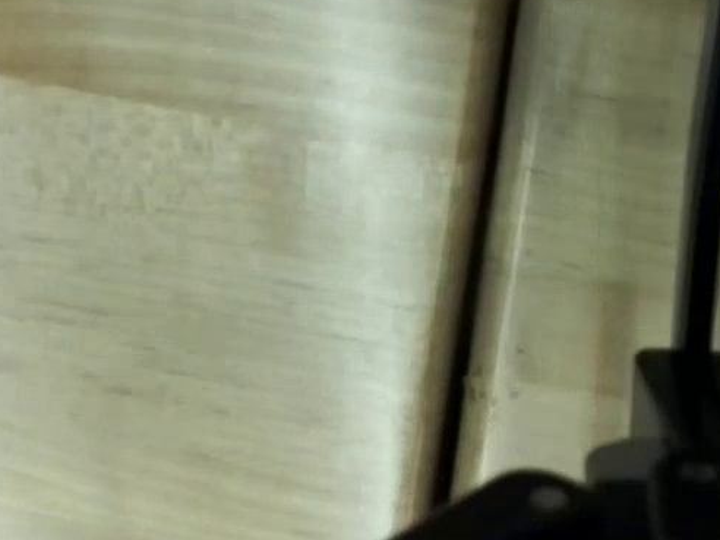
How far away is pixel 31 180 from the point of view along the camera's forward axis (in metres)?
0.230

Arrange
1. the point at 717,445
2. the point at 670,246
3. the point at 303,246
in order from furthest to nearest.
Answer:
the point at 303,246
the point at 670,246
the point at 717,445

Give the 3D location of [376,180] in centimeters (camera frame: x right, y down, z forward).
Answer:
(0.4, -1.7, 21.1)

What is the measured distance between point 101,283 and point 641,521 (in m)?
0.146

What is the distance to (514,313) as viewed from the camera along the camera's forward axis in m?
0.214

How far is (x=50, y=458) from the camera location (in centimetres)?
25.9

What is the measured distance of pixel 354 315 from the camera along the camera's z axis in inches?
8.80

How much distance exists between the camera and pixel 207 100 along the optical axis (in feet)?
0.700

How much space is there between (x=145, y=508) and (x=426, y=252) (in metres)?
0.097

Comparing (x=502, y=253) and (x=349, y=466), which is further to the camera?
(x=349, y=466)

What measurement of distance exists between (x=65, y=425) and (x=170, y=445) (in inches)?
0.97

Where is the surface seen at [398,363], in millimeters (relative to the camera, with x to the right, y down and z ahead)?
(8, 20, 226)

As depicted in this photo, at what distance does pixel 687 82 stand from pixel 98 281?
128mm

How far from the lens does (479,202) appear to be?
0.693 feet

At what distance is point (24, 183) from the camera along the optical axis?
9.08 inches

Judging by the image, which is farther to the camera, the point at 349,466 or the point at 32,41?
the point at 349,466

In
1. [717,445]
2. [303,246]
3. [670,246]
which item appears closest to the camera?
[717,445]

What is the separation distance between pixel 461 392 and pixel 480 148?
0.185ft

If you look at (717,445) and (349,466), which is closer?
(717,445)

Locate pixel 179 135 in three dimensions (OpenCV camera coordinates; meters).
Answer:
(-0.034, -0.026, 0.218)

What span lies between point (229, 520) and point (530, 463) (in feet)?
0.241

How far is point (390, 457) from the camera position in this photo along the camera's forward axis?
9.28 inches

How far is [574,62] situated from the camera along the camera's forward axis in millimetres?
192
